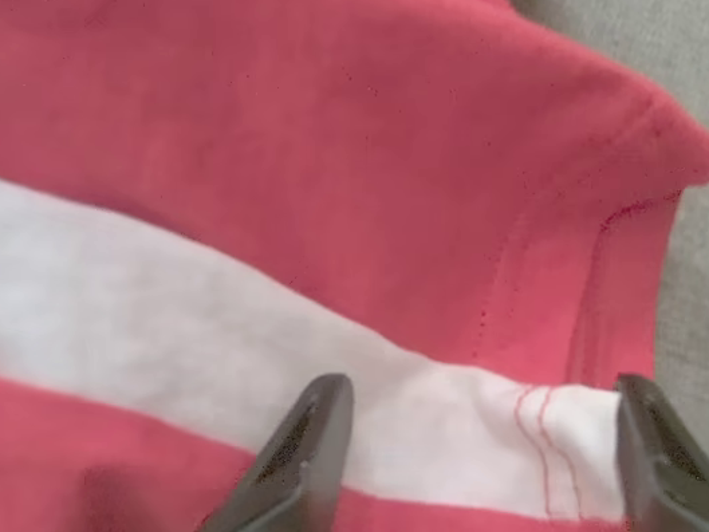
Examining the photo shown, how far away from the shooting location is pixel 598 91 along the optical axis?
11.7 centimetres

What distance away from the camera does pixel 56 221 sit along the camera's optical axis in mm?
128

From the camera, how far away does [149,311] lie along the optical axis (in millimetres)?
124

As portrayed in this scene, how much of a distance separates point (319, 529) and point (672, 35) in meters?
0.175

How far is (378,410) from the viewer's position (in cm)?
12.2

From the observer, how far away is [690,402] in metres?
0.127

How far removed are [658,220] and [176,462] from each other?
10.7cm

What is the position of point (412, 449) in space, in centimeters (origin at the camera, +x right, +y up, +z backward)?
(1.0, -3.3, -11.6)

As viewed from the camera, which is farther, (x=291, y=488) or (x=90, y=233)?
(x=90, y=233)

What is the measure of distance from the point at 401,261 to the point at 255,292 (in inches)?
1.09

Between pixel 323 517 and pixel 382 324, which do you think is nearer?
pixel 323 517

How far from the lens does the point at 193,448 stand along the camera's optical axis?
4.43 inches

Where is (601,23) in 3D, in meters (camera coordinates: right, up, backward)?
(0.071, 0.070, -0.189)

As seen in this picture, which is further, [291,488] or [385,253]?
[385,253]

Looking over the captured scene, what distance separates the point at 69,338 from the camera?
12.0cm

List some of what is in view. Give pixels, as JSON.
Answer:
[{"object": "garment", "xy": [149, 138]}]

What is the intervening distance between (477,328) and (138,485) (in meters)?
0.067

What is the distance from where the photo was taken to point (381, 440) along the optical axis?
11.9 centimetres
